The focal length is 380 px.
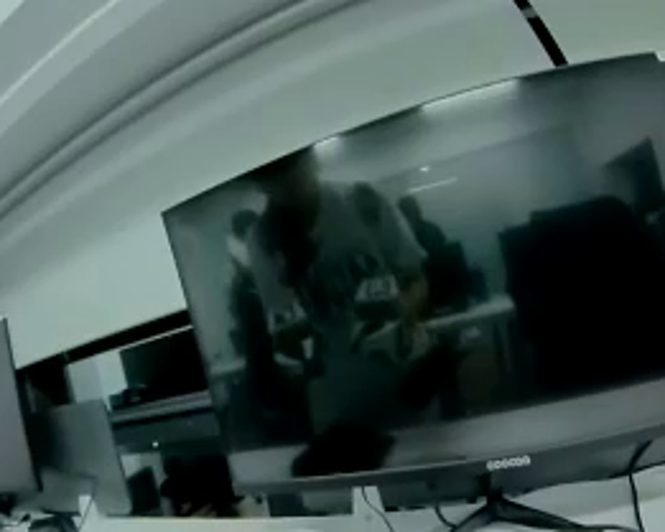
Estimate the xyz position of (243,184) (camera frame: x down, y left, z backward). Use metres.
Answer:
(-0.091, 0.092, -0.430)

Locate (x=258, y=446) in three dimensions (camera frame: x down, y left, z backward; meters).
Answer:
(0.198, 0.071, -0.396)

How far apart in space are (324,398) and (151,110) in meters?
0.904

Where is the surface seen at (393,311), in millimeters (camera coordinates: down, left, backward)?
(42, -59, -395)

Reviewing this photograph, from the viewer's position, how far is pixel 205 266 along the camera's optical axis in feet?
1.396

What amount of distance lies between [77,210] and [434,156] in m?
0.969

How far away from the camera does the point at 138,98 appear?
919mm

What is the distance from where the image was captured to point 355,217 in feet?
1.345

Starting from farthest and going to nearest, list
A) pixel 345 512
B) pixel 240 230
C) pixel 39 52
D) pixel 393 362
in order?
pixel 39 52, pixel 345 512, pixel 240 230, pixel 393 362

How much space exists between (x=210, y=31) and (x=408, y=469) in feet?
3.205

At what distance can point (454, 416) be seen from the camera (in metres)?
0.378

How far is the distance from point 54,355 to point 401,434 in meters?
1.044

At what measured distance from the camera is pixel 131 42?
0.799 meters

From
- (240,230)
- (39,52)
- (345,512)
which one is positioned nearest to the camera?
(240,230)

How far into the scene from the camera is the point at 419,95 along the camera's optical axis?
33.69 inches

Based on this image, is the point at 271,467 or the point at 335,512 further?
the point at 335,512

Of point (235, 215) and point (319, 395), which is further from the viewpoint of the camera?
point (235, 215)

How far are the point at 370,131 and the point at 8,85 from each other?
3.541 feet

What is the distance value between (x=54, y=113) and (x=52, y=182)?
9.41 inches

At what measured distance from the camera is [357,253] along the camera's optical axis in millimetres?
405

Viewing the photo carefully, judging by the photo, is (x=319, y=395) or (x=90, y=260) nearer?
(x=319, y=395)

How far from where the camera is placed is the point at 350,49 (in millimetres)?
890

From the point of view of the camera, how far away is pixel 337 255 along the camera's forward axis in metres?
0.408
